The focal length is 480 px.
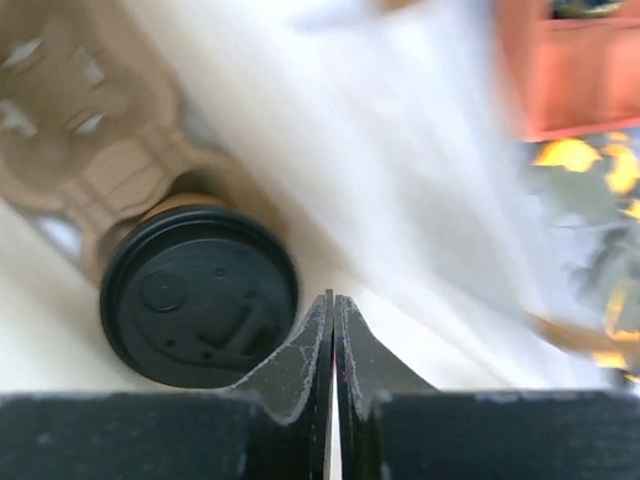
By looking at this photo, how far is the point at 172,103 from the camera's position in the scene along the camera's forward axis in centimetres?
26.7

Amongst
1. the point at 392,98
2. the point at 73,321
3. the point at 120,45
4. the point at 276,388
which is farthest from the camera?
the point at 392,98

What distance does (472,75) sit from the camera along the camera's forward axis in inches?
15.71

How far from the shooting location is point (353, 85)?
354mm

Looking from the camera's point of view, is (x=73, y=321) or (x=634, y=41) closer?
(x=73, y=321)

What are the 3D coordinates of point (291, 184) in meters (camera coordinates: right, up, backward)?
(-0.020, 0.040, -0.351)

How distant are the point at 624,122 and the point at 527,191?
4.21 inches

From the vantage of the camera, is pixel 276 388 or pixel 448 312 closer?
pixel 276 388

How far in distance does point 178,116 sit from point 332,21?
13.8cm

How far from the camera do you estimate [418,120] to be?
0.386m

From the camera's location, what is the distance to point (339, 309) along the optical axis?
141mm

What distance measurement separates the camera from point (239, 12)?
12.16 inches

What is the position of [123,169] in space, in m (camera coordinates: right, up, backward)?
(-0.104, 0.037, -0.260)

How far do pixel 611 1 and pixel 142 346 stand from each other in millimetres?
405

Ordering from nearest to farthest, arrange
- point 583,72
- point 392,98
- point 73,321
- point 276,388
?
point 276,388 < point 73,321 < point 392,98 < point 583,72

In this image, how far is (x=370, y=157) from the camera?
14.73 inches

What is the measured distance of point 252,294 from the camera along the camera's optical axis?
0.701ft

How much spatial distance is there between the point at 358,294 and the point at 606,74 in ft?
0.929

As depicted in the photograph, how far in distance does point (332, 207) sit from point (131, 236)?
19.4cm

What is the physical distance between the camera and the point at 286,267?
0.222m

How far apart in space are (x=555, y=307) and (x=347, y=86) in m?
0.296

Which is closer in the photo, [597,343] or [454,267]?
[454,267]

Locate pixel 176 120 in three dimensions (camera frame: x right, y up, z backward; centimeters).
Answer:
(-7.8, 6.6, -26.9)
